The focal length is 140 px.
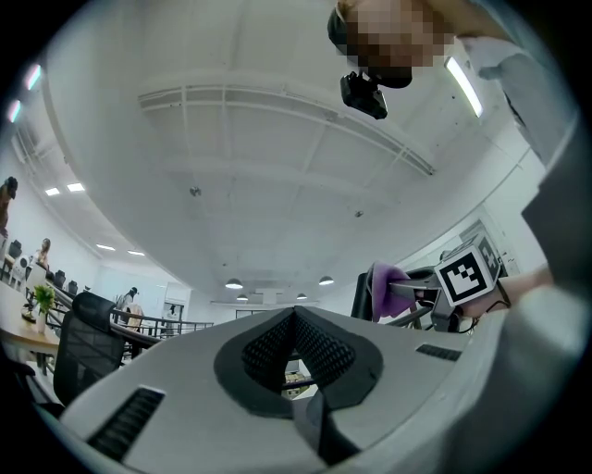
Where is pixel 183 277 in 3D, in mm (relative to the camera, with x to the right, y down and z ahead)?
(-3370, 1231, 3400)

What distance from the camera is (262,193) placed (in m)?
2.896

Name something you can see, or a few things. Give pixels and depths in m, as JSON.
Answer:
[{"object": "cloth", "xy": [385, 285], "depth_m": 0.246}]

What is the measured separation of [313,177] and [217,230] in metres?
2.920

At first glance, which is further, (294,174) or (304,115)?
(294,174)

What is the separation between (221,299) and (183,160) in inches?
274.55

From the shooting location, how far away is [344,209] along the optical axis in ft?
11.398

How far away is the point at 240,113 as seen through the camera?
157.7 centimetres

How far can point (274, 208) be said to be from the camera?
129.39 inches

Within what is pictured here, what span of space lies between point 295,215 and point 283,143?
176.4cm

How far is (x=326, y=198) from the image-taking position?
3.143m

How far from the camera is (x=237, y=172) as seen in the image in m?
2.400

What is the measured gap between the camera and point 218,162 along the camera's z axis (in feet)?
7.140

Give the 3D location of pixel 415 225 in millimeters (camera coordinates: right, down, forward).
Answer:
(2890, -257, 2793)

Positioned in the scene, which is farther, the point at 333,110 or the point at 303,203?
the point at 303,203

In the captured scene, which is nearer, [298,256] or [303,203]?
[303,203]

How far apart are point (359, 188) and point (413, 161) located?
1310 millimetres

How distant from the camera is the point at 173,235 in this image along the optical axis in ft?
8.809
